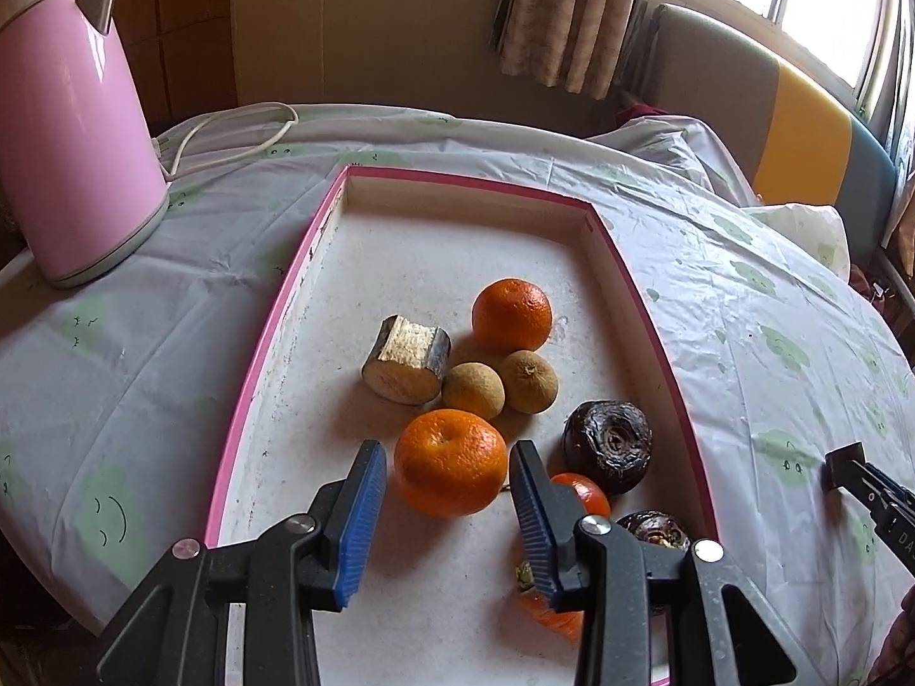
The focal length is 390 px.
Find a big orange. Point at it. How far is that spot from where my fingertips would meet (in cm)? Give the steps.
Where the fingertips would meet: pixel (446, 447), depth ≈ 13.1 cm
Big orange: pixel (450, 462), depth ≈ 11.6 cm
Ahead = object depth − fingertip depth = 11.6 − 13.1 = -1.5 cm
Right of the fingertips ≈ 0.1 cm
Down from the fingertips ≈ 0.1 cm
Total distance = √(ahead² + right² + down²) = √((-1.5)² + 0.1² + 0.1²) = 1.5 cm
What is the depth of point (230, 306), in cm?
20.1
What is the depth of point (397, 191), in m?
0.27
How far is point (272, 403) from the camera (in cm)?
16.0
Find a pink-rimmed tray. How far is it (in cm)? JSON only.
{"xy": [633, 298], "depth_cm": 21.0}
